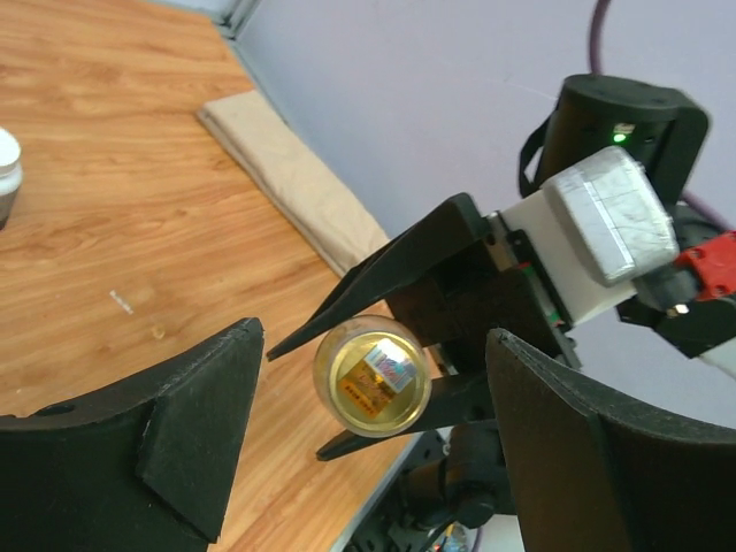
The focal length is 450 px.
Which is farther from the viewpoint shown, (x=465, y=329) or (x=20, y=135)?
(x=20, y=135)

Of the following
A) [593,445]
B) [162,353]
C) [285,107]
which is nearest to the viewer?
[593,445]

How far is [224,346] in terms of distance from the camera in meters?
0.117

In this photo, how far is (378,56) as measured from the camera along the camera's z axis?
27.83 inches

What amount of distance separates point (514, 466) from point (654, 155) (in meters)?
0.180

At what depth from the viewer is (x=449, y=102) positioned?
2.221 ft

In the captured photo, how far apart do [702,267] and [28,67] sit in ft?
1.928

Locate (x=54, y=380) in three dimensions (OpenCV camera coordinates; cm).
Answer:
(-24.1, 7.5, 33.3)

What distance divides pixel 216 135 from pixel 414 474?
484 mm

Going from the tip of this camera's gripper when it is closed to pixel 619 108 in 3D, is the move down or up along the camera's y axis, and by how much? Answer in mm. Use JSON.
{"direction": "up", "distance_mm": 97}

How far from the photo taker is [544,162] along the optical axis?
240 mm

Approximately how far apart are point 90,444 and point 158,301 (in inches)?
15.61

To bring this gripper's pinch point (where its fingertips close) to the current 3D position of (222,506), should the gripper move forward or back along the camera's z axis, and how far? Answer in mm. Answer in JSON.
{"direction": "back", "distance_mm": 34}

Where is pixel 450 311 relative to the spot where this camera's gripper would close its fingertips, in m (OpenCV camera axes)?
(0.038, -0.003, 0.075)

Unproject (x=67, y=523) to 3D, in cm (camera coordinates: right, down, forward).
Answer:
(-4.2, 3.4, 6.1)

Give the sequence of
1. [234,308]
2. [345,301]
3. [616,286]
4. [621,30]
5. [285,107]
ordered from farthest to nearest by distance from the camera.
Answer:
1. [285,107]
2. [621,30]
3. [234,308]
4. [345,301]
5. [616,286]

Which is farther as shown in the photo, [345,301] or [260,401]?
[260,401]

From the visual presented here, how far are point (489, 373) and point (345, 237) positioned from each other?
19.82 inches

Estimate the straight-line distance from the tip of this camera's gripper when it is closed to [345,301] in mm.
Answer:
62

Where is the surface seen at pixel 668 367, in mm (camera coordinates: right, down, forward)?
(422, 125, 638)

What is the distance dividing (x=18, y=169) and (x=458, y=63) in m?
0.558

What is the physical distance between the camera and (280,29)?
0.773 m

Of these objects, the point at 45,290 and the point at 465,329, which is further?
the point at 45,290

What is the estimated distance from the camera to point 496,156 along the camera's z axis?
66.8 centimetres

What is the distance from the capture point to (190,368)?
10.0 cm

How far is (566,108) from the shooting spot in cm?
21.9

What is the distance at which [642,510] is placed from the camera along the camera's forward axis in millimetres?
63
